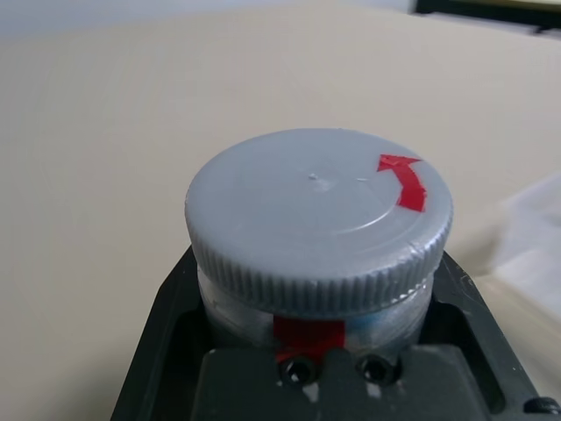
Compared with the spot at pixel (245,408), the spot at pixel (374,168) is farther from the lens by 2.5 cm.
Compared with the spot at pixel (411,255), the spot at pixel (280,160) is farther from the lens by 2.1 cm.
Seen from the camera, the cap seen at (320,216) lies at a depth of 6.7 cm.
The spot at pixel (202,189) sits 7.5 cm from the camera.
Looking through the camera, the spot at pixel (200,257) is about 6.9 cm away.
The vector from the spot at pixel (245,408) to the cap seen at (320,216) has a length of 3.5 cm.
The vector from the spot at pixel (200,257) to the spot at pixel (202,189) has a length of 1.5 cm.
The Euclidean distance from the spot at pixel (374,168) to the spot at pixel (280,160) measures 2.2 cm.
